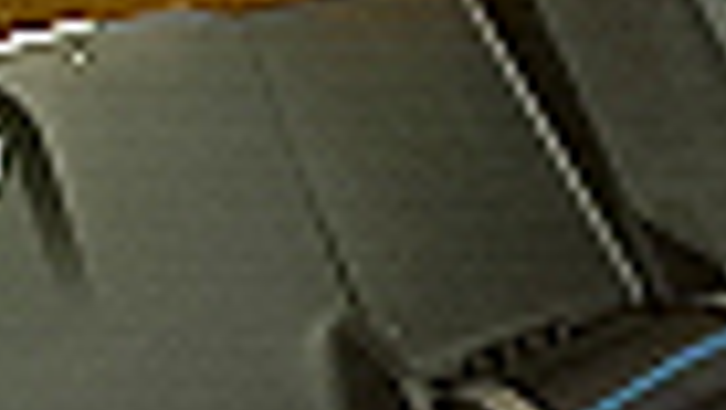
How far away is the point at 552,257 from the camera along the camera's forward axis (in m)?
0.570

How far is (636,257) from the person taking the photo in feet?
1.869

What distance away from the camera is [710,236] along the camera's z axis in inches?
22.95

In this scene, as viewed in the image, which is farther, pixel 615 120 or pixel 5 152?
pixel 615 120

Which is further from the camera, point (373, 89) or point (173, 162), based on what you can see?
point (373, 89)

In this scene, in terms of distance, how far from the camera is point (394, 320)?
52.1 cm

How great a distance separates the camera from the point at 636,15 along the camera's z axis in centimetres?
62.0

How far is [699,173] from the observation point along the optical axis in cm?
59.7

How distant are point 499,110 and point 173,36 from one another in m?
0.212

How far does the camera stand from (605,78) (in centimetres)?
59.4

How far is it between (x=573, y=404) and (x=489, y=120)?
23.2cm

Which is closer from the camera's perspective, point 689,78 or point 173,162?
point 173,162

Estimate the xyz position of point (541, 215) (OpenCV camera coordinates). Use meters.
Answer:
(0.107, 0.006, 0.581)

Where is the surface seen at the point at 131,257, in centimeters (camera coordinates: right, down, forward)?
(-11.3, 2.6, 45.9)

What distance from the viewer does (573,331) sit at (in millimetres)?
535

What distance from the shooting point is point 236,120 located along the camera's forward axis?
1.648ft

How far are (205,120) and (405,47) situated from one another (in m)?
0.167

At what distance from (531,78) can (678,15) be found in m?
0.110

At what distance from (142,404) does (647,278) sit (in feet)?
0.985

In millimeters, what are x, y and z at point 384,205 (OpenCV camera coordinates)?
(12, 0, 551)

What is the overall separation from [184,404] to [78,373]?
51 millimetres
